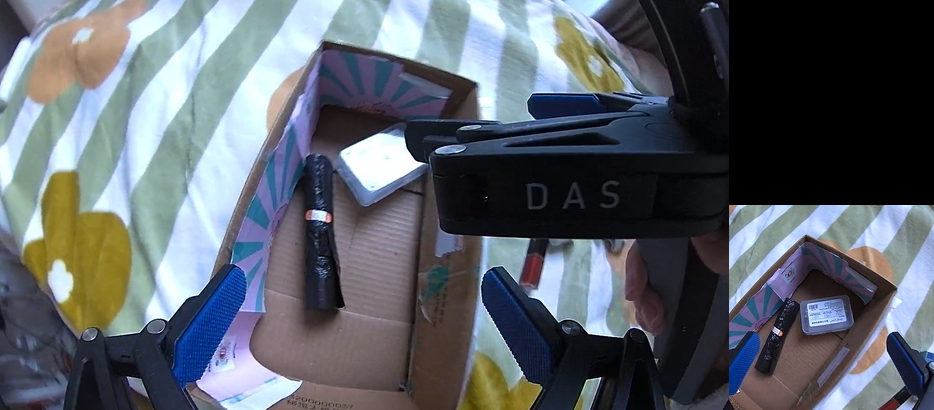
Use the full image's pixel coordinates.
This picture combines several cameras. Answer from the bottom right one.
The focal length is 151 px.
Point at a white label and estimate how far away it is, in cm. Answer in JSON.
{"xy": [825, 314], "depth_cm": 24.7}
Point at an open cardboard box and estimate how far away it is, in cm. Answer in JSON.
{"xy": [881, 302], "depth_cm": 20.5}
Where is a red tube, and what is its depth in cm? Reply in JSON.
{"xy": [892, 403], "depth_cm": 20.1}
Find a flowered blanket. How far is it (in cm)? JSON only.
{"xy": [797, 209], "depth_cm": 36.0}
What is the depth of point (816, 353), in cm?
25.4
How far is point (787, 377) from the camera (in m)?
0.238
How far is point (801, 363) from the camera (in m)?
0.248
